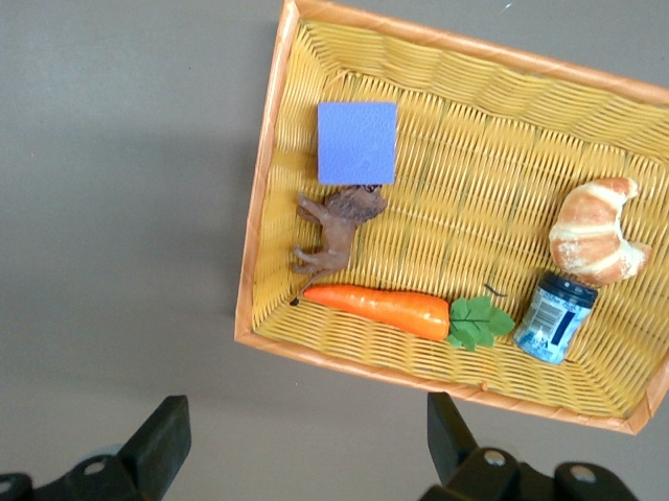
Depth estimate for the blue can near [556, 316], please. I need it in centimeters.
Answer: 36.3
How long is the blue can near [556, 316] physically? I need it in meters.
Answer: 0.077
